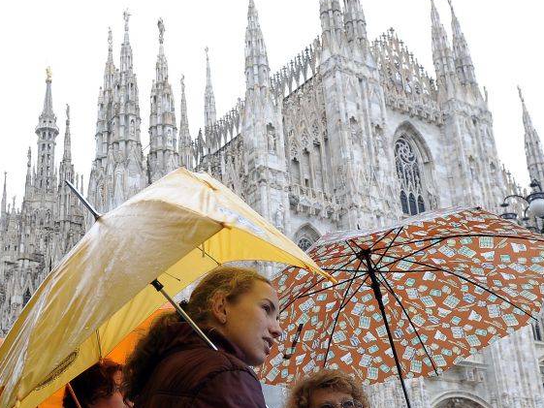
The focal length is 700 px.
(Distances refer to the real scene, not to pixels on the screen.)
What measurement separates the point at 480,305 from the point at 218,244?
2.26 meters

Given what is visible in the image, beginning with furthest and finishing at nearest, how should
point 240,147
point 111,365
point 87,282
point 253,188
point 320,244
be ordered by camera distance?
point 240,147, point 253,188, point 320,244, point 111,365, point 87,282

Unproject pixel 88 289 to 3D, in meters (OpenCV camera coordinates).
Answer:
(-0.61, 0.29, 2.30)

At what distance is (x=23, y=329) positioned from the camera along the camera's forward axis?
2603mm

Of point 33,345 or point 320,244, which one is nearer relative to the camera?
point 33,345

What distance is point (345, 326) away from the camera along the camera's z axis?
4780 millimetres

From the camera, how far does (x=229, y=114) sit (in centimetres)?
2840

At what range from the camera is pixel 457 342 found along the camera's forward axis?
15.6 feet

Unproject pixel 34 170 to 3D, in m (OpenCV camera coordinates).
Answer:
(-11.01, -1.58, 31.81)

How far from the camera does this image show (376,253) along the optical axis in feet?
14.2

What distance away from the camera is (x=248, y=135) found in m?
21.3

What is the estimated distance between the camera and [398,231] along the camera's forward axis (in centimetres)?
411

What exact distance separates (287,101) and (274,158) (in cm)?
592

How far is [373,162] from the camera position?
2331 centimetres

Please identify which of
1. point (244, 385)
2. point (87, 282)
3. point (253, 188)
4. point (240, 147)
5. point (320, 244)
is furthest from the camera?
point (240, 147)

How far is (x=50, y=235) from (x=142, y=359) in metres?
24.2

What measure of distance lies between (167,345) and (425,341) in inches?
116

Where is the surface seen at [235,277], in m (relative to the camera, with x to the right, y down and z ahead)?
(-0.13, 0.25, 2.38)

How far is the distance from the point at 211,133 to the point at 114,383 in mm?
26476

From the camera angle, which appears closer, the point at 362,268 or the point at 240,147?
the point at 362,268

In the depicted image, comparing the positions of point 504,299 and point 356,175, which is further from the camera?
point 356,175

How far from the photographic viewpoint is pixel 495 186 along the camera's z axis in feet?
89.9

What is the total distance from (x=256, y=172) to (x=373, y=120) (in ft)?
19.7
